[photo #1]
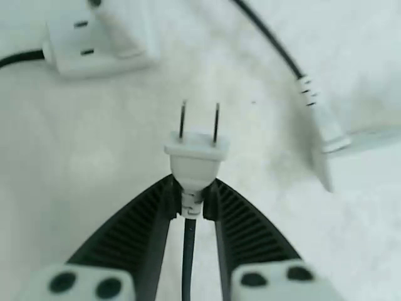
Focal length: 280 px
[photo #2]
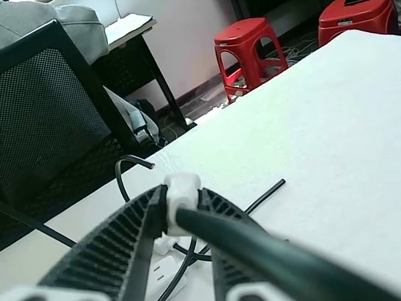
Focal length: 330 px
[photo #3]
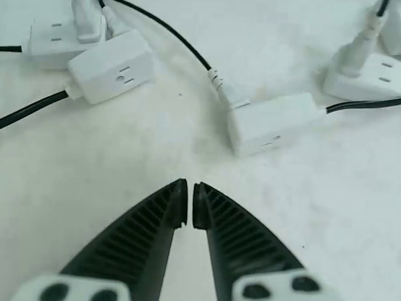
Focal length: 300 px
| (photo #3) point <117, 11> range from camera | 23.8 centimeters |
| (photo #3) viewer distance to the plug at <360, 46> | 18.4 centimeters |
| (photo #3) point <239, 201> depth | 18.6 centimeters |
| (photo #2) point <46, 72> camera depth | 65.8 centimeters |
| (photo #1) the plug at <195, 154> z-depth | 12.1 centimeters |
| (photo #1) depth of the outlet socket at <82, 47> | 14.4 centimeters |
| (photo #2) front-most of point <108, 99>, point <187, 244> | point <187, 244> |
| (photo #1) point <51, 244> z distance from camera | 18.1 centimeters |
